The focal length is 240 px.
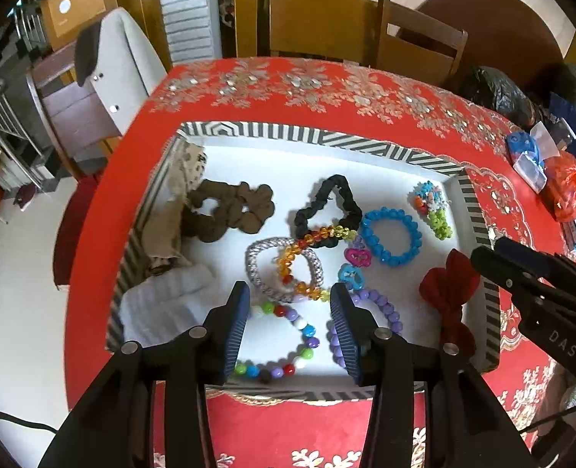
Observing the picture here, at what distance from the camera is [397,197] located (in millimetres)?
228

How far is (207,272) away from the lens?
0.526ft

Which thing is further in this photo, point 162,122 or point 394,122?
point 394,122

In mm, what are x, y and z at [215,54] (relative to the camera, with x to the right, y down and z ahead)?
(-292, -720, 709)

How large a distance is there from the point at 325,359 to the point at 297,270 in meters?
0.076

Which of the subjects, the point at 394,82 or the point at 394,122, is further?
the point at 394,82

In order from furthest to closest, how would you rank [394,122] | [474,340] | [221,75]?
[221,75], [394,122], [474,340]

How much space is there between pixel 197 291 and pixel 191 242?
0.059 metres

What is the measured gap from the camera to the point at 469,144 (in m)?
0.305

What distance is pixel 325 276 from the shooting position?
0.620 feet

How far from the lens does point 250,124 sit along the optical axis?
8.37 inches

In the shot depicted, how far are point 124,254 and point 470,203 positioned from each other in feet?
1.111

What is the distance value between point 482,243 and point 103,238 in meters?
0.396

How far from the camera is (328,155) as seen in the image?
23.8cm

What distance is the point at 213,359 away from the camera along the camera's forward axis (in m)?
0.068

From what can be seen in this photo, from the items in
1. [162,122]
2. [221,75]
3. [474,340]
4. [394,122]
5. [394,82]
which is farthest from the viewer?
[394,82]

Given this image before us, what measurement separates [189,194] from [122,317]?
112 mm

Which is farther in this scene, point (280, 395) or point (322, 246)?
point (322, 246)

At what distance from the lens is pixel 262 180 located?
0.735 feet

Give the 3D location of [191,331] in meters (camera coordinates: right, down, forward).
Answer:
(-0.035, 0.036, 0.076)

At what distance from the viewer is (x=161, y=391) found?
13.9 centimetres

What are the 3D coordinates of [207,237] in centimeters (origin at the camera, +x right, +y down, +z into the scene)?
(-6.7, 0.3, 18.7)

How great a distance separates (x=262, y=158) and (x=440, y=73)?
894 millimetres
